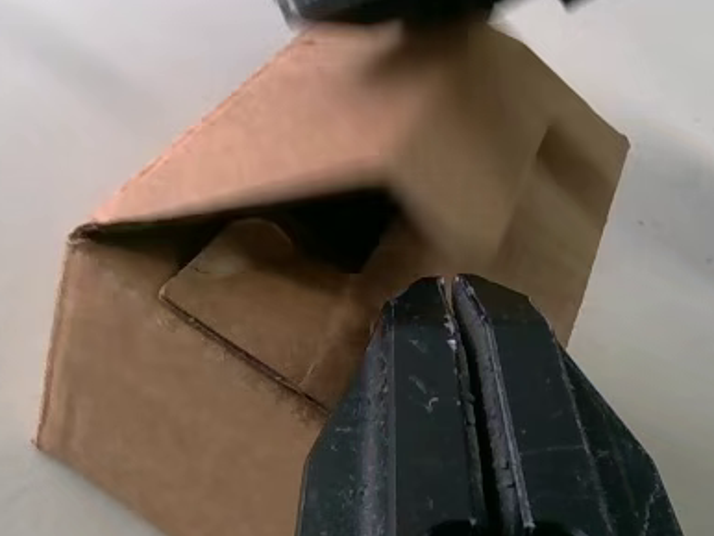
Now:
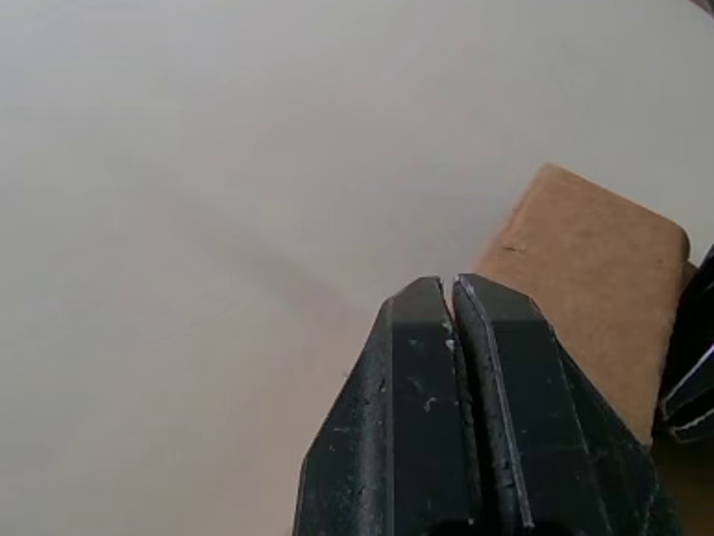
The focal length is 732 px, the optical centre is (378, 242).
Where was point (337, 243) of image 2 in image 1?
[200, 90]
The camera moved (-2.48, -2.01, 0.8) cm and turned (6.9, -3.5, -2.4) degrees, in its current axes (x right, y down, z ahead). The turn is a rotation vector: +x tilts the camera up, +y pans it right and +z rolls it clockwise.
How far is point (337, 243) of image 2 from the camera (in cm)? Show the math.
In image 1: (200, 90)
Lens distortion: small
Without the rotation = (200, 90) rotated by (-6.9, 3.5, 2.4) degrees = (254, 175)
Parallax in x = 254 - 337 = -83 px
Pixels from centre = 254 - 378 = -124 px
Depth = (focal length * move right - pixels from centre * move ahead) / parallax = (732 * (-2.48) - (-124) * 0.8) / (-83) = (-1815.36 - (-99.2)) / (-83) = -1716.16 / (-83) = 20.7 cm
